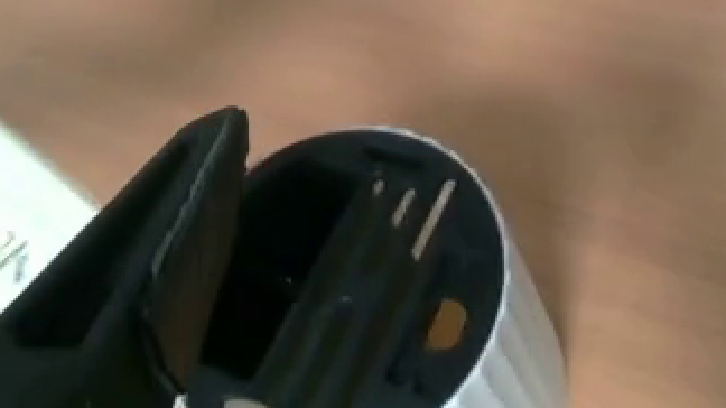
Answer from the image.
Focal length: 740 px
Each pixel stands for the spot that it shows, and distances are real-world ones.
The distance from the spot at column 498, row 310 to the spot at column 659, row 368 is 0.214 metres.
The depth of the spot at column 659, row 368 exceeds that of the spot at column 498, row 310 by 0.160 metres.
From the look of it, the spot at column 444, row 321 is 0.284 metres from the camera.
Comparing the spot at column 28, row 32 and the spot at column 684, row 7, the more distant object is the spot at column 28, row 32.
The Euclidean distance from the spot at column 28, row 32 to the spot at column 444, row 321 measures 0.694 metres.
The spot at column 718, row 30 lies at a distance from the spot at column 518, row 371 of about 0.372 metres.
The spot at column 518, row 371 is at a depth of 0.312 metres.
